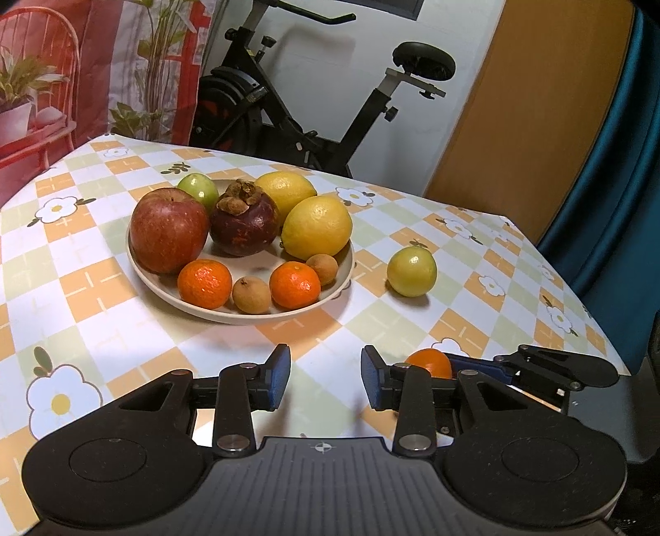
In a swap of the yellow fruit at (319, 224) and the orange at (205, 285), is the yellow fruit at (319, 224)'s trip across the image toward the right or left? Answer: left
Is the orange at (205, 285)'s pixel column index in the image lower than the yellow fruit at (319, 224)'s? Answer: yes
